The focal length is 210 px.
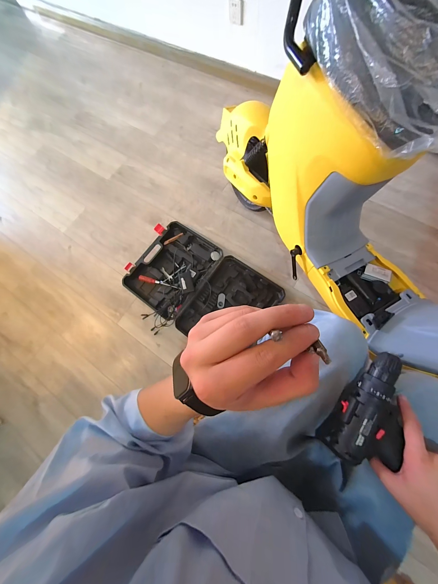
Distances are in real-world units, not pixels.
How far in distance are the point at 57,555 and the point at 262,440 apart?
27.8cm

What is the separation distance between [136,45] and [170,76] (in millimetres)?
446

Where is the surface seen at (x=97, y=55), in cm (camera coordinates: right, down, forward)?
(-85.9, -167.5, 150.7)

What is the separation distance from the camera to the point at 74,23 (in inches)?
63.56

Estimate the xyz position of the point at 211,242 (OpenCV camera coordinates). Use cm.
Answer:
(-3.7, -23.7, 101.6)

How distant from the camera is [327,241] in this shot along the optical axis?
0.663 metres

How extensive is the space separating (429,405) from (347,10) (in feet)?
2.188

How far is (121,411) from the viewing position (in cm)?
30.2

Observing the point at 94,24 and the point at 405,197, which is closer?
the point at 405,197

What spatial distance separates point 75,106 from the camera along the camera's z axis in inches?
54.75

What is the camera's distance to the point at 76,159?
49.04 inches

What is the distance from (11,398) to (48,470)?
2.992 ft

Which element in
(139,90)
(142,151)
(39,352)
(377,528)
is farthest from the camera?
(139,90)

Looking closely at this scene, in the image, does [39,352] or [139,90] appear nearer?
[39,352]

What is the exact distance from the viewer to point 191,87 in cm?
131.5

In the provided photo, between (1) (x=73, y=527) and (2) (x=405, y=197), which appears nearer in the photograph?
(1) (x=73, y=527)

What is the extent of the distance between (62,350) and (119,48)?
204.7 centimetres

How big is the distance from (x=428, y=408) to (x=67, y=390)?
113.7 cm

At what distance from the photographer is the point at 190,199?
112.7cm

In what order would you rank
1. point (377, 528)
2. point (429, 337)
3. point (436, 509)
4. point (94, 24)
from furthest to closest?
1. point (94, 24)
2. point (429, 337)
3. point (377, 528)
4. point (436, 509)

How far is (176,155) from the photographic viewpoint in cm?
121.1

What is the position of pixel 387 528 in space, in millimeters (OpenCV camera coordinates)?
(252, 353, 317)

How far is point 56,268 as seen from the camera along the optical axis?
3.548 ft
